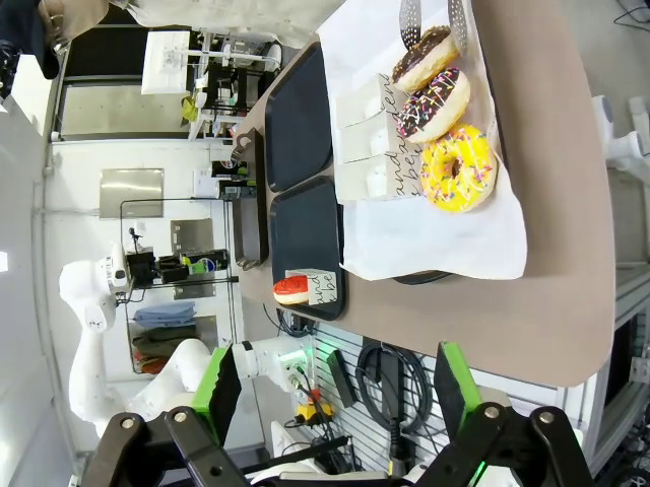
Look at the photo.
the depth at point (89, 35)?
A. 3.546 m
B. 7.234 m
A.

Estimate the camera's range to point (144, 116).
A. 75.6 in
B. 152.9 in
B.

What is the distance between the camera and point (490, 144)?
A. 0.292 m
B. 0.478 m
A.

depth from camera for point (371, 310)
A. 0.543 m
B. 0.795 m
A.

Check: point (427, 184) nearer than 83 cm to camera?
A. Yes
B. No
A.

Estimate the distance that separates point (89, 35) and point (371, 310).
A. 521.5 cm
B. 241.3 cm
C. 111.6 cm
A.

